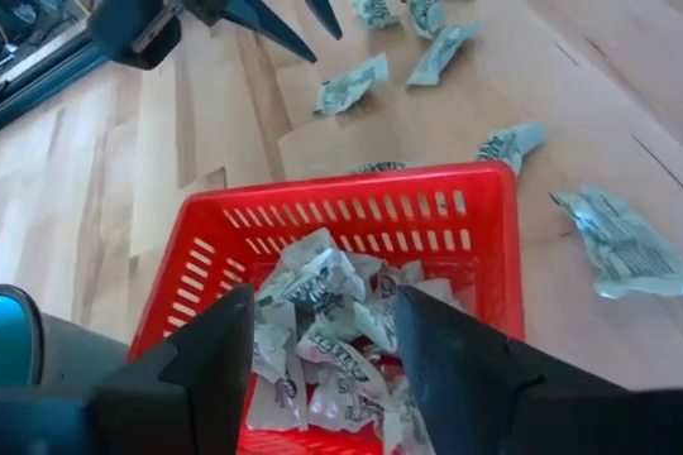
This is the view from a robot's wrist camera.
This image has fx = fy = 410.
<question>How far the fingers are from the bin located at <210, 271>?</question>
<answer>118 millimetres</answer>
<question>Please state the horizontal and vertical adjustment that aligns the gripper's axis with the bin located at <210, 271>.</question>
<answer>51 millimetres left, 38 millimetres down</answer>
